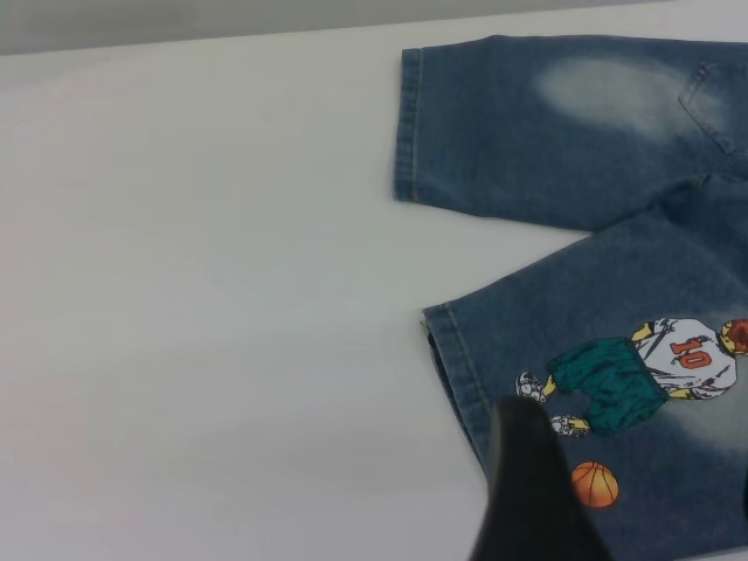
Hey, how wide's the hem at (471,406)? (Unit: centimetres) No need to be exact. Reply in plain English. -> The real-world width of the hem at (471,406) is close to 2 cm.
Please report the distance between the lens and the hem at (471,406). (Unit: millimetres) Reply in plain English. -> From the lens, the hem at (471,406) is about 462 mm away.
